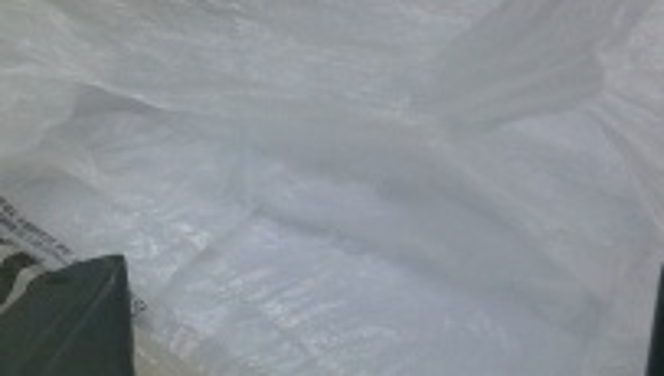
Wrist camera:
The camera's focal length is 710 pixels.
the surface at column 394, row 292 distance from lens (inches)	8.5
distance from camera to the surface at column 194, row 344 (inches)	7.9
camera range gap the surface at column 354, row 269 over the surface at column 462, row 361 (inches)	1.2
